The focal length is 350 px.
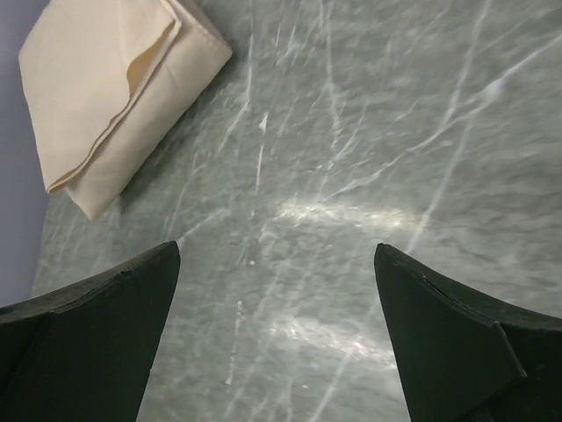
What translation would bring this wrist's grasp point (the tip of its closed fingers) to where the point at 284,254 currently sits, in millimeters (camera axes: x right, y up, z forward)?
(2, -29, 216)

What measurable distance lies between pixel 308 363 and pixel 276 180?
192 mm

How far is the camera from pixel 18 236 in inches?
25.61

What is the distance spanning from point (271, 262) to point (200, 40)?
0.265 meters

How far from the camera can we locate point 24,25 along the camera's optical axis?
2.123ft

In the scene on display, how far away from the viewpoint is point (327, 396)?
320 millimetres

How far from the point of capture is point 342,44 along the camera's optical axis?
1.194ft

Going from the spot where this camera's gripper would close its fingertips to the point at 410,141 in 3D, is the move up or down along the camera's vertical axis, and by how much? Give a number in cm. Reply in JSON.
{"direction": "up", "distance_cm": 8.0}

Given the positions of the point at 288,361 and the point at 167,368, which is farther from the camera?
the point at 167,368

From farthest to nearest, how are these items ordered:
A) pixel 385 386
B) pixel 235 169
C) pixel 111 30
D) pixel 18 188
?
pixel 18 188, pixel 111 30, pixel 235 169, pixel 385 386

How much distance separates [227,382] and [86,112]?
0.399 meters

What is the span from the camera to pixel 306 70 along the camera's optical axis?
384mm

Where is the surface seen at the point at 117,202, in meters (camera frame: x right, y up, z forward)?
(-0.270, 0.010, 0.540)

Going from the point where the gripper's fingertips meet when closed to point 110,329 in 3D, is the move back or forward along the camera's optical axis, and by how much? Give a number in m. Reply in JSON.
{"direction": "back", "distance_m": 0.056}

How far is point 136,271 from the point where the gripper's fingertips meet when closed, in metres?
0.059

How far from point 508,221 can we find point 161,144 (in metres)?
0.440

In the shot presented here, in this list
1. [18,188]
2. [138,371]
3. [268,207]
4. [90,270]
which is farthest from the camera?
[18,188]

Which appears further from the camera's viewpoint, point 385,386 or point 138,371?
point 385,386

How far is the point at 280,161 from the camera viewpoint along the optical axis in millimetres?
385

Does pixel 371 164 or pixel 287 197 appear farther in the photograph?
pixel 287 197

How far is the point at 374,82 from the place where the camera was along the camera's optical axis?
339 millimetres

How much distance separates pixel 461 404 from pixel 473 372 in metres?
0.012

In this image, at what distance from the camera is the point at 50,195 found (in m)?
0.665

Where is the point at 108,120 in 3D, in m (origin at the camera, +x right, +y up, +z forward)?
(-0.227, 0.113, 0.432)

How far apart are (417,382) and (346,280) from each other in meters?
0.226

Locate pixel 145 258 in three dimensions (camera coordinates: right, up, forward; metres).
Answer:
(-0.050, -0.017, 0.120)

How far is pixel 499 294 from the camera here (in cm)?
26.0
